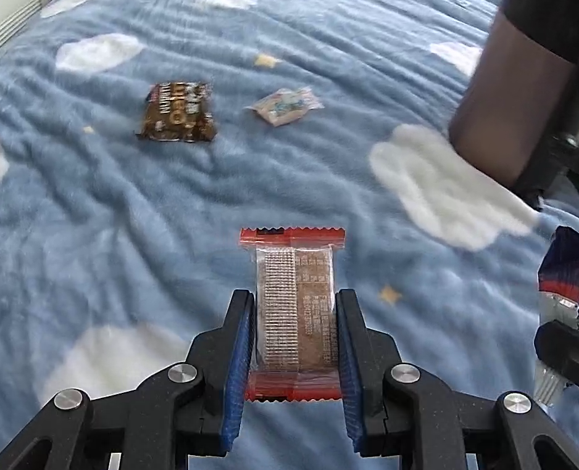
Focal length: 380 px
Input: How far away from the viewer does pixel [349, 259] sit? Use m. Number only.
Output: 0.280
Input: Work out how far pixel [273, 200] is from the camera's viewpoint. Use m. Number only.
Output: 0.307
Input: Guess how far pixel [197, 146] is from the lens. Use m. Number only.
Output: 0.337
Input: I wonder if pixel [123, 20] is further away from the camera than pixel [221, 259]. Reply YES or NO.
Output: YES
